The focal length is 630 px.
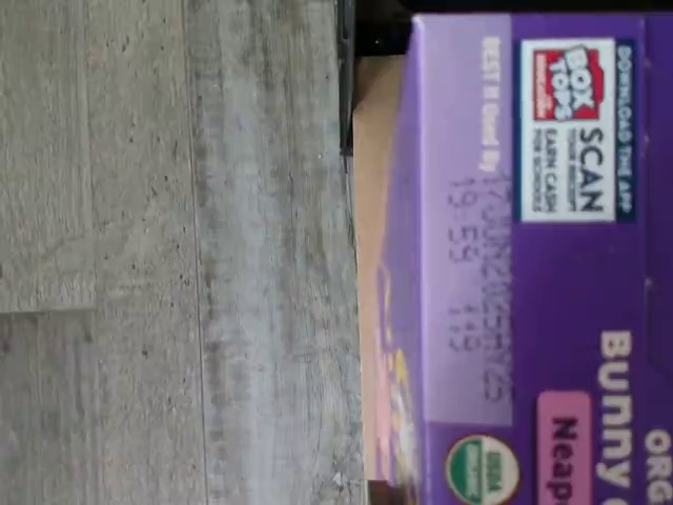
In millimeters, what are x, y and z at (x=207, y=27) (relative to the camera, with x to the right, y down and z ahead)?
(-78, -133, 359)

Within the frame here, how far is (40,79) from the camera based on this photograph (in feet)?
1.173

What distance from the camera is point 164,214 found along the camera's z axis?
35.9 cm

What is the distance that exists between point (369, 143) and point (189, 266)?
13.5 centimetres

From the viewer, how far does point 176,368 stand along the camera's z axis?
0.358m

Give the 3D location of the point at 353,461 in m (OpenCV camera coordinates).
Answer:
(0.005, 0.112, 0.361)

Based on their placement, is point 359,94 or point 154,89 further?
point 154,89

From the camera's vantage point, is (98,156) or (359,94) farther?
(98,156)

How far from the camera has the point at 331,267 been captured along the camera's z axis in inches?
14.21

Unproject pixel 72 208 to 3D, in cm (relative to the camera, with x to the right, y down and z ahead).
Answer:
(-15.3, -3.1, 35.7)

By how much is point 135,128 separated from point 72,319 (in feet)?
0.368

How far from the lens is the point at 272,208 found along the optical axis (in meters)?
0.360

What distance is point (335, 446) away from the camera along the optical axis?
360 mm

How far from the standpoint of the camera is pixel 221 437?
0.359 m

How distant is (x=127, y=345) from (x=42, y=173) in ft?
0.352

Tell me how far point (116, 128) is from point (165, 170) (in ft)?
0.118

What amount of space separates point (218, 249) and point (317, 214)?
2.35 inches

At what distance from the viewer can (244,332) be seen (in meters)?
0.359

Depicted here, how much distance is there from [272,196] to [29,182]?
0.135 meters

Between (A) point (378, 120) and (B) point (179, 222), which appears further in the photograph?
(B) point (179, 222)

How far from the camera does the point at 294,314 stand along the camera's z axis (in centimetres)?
36.0
